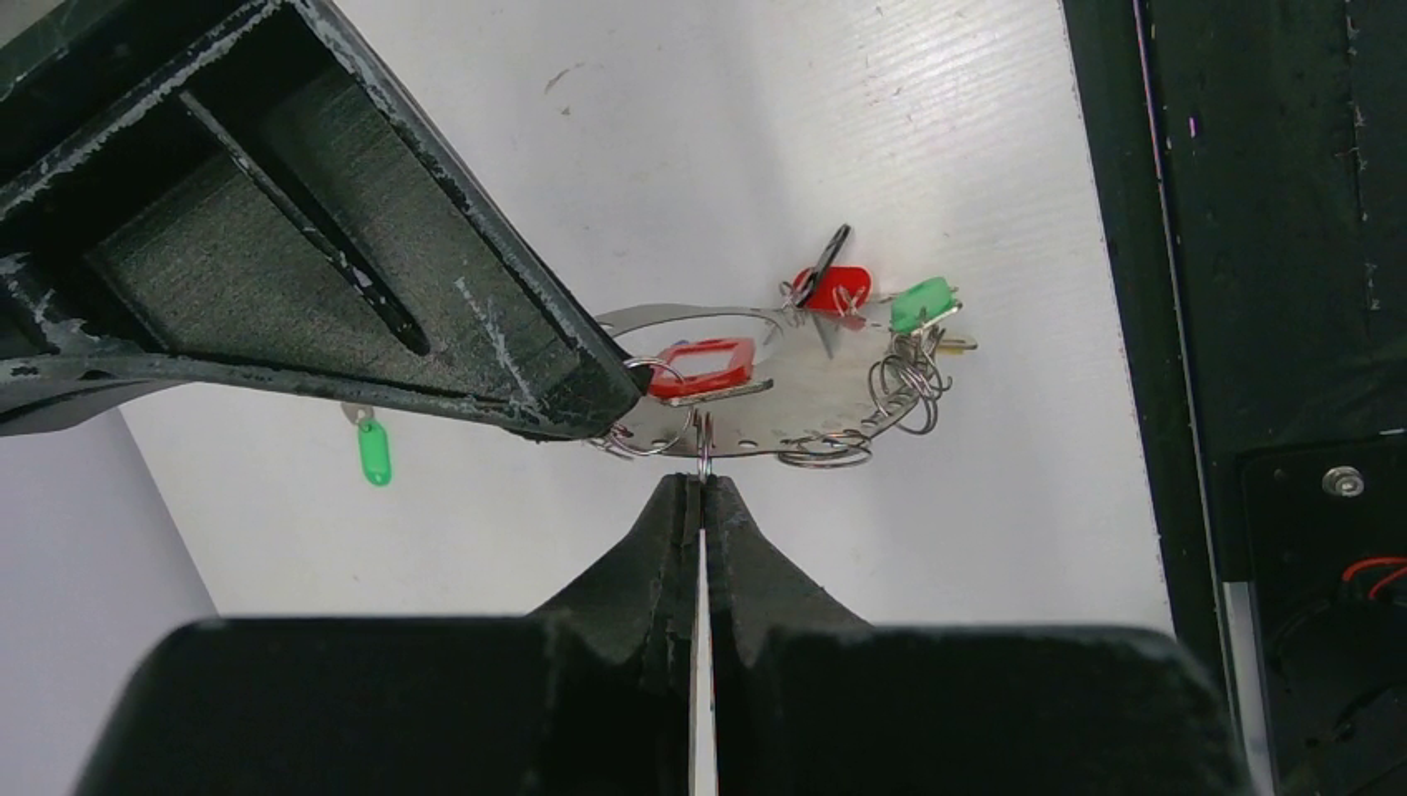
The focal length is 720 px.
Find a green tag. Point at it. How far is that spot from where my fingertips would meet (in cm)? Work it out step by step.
Where the fingertips would meet: at (705, 492), depth ≈ 14.9 cm
Green tag: at (374, 443), depth ≈ 48.8 cm
Forward = object depth - fingertip depth = 48.8 - 14.9 = 33.9 cm
Right of the fingertips ≈ -22.9 cm
Down from the fingertips ≈ 0.9 cm
Total distance = √(forward² + right² + down²) = √(33.9² + (-22.9)² + 0.9²) = 40.9 cm
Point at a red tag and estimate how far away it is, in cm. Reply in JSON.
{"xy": [847, 277], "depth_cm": 34.5}
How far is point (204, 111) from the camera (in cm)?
10.6
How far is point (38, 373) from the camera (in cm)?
10.9
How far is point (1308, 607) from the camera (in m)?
0.32
